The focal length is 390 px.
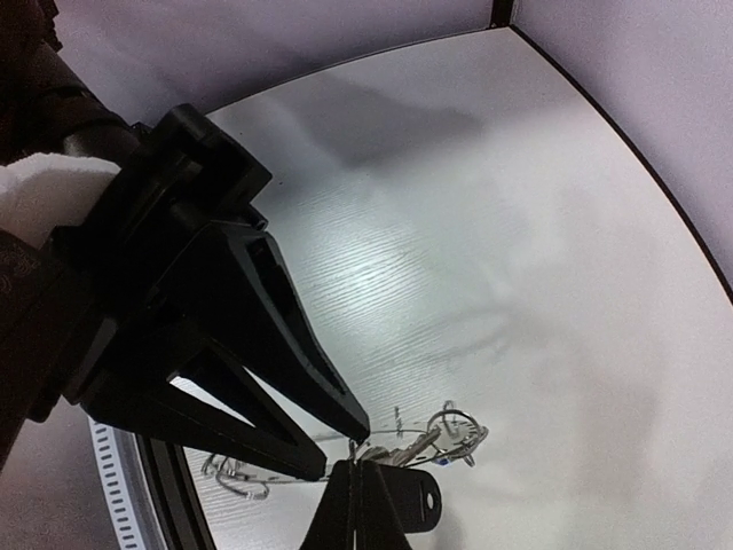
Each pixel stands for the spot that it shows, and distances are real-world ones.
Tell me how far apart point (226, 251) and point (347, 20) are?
2.148 feet

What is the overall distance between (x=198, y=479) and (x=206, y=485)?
0.036 feet

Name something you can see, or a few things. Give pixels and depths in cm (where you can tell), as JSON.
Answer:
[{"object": "blue key", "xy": [442, 461]}, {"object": "black key", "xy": [415, 504], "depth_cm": 11.2}]

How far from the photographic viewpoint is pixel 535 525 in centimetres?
30.2

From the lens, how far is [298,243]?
0.454 m

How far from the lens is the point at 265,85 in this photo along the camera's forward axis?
0.634 m

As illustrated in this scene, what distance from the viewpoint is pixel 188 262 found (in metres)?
0.084

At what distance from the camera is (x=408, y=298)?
41.3 centimetres

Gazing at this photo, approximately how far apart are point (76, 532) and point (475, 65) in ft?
2.902

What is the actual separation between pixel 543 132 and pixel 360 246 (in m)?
0.316

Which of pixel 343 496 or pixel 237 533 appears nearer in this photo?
pixel 343 496

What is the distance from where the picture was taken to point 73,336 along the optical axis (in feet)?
0.251

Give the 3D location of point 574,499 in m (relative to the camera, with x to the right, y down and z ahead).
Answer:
(0.218, 0.222, 0.306)

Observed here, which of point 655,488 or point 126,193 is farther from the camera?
point 655,488

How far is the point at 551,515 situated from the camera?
0.996 feet

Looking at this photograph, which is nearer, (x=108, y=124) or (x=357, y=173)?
(x=108, y=124)

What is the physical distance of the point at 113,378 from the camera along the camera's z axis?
88mm

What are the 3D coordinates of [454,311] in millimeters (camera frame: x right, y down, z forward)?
(102, 37, 401)
